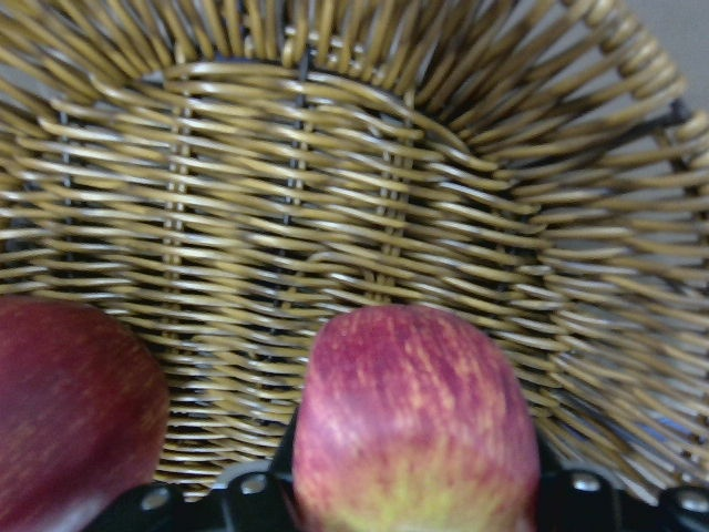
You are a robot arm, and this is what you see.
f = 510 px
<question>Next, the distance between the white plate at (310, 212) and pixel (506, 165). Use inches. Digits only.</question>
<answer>White plate not visible</answer>
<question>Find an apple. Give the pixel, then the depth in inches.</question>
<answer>(414, 410), 4.2 inches</answer>
